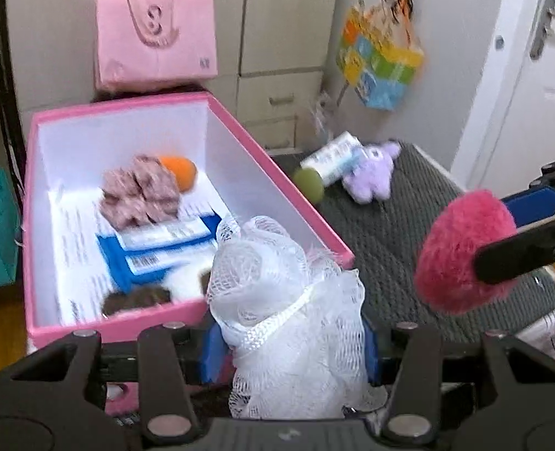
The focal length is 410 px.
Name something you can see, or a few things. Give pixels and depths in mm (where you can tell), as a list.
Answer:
- purple plush (372,172): 510 mm
- orange ball (180,172)
- white mesh bath pouf (287,301)
- white tube (334,156): 522 mm
- pink box (194,312)
- green ball (309,183)

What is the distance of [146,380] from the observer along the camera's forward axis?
0.079 m

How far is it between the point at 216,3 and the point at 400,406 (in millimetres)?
1245

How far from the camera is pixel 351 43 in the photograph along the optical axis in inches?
44.23

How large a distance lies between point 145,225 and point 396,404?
366 mm

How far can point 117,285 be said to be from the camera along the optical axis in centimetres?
33.2

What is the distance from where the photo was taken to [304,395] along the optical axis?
0.113 meters

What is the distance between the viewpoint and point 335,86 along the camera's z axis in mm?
1419

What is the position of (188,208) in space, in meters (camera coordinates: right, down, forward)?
(-0.101, -0.019, 0.459)

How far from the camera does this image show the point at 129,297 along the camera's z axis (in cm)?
31.8

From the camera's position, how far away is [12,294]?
107.6 centimetres

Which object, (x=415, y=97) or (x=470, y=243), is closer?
(x=470, y=243)

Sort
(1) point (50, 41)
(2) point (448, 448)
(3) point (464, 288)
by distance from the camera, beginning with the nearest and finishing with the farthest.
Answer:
(2) point (448, 448) → (3) point (464, 288) → (1) point (50, 41)

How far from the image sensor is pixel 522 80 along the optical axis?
0.904 meters

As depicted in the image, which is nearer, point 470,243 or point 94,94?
point 470,243

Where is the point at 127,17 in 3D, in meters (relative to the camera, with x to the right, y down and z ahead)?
(-0.387, -0.526, 0.901)

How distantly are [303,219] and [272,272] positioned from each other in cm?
18.1
